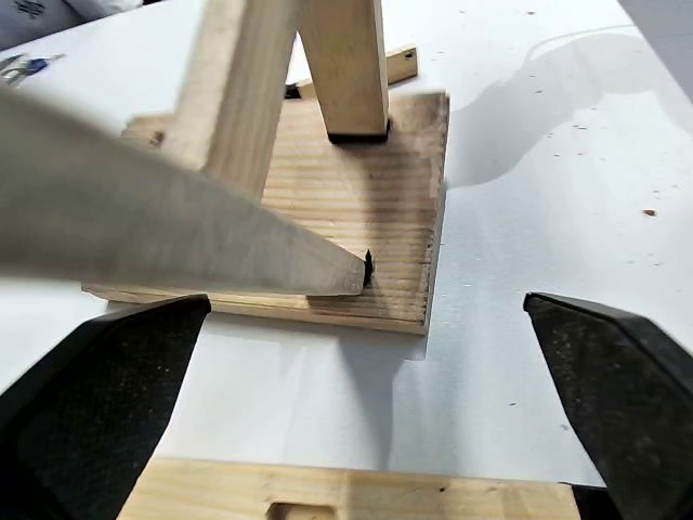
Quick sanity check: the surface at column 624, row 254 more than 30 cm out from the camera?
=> no
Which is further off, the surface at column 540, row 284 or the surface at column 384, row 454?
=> the surface at column 540, row 284
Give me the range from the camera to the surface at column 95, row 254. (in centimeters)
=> 4.8 cm
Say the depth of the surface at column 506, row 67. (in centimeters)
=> 30.3 cm
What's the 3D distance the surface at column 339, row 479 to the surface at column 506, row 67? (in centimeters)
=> 35.6 cm
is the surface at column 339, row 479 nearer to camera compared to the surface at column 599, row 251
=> yes
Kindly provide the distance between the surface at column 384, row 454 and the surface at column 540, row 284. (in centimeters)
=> 12.6 cm
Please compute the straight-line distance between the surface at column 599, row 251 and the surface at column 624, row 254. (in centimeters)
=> 1.2 cm
